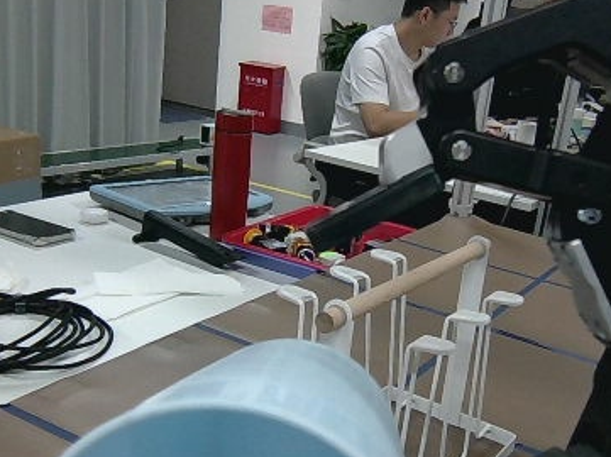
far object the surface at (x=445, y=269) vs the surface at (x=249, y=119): surface at (x=249, y=119)
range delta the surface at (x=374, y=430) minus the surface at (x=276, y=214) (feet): -4.4
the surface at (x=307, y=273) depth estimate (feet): 4.0
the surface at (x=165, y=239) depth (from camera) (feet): 4.4
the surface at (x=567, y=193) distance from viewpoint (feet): 0.6
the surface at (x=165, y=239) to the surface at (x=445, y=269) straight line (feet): 2.7
